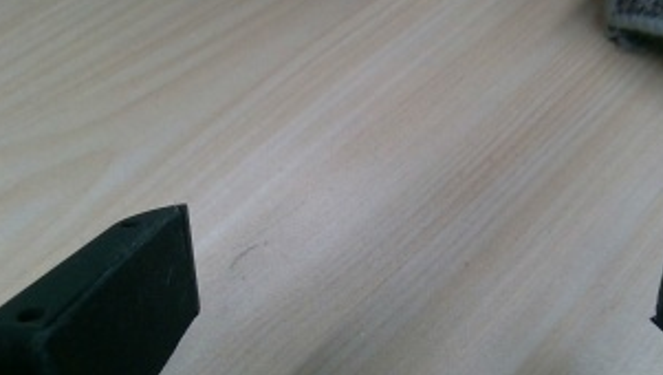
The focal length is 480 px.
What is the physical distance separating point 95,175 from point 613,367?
0.523 ft

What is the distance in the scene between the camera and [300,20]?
7.28 inches

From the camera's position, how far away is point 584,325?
11.8 centimetres

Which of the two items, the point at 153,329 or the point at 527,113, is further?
the point at 527,113

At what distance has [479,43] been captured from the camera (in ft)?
0.56

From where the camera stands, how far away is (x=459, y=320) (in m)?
0.12

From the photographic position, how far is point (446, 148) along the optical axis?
0.15 meters

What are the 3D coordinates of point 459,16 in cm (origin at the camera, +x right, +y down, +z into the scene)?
(4.9, -6.5, 17.8)

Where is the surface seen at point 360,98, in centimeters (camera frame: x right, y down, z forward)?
(1.0, -3.0, 16.3)

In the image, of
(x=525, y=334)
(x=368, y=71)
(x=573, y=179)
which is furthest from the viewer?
(x=368, y=71)

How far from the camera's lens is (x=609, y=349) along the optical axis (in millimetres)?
114

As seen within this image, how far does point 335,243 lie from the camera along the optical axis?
13.8 centimetres

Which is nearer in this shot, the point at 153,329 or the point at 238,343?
the point at 153,329

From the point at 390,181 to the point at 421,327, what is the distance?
1.77 inches

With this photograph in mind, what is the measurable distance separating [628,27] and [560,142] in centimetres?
4.8

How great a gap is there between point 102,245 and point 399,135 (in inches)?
3.98

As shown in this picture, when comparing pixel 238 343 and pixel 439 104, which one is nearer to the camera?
pixel 238 343

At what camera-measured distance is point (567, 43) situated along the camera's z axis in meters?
0.17

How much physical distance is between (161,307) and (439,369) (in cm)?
7.2

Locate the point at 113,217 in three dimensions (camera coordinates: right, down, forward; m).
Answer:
(-0.064, 0.009, 0.150)

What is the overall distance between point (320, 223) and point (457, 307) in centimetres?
4.6

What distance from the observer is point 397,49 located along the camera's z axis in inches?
6.80

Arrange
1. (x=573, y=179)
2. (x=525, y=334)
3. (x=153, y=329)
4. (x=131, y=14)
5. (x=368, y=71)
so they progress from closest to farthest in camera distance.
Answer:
(x=153, y=329) → (x=525, y=334) → (x=573, y=179) → (x=368, y=71) → (x=131, y=14)
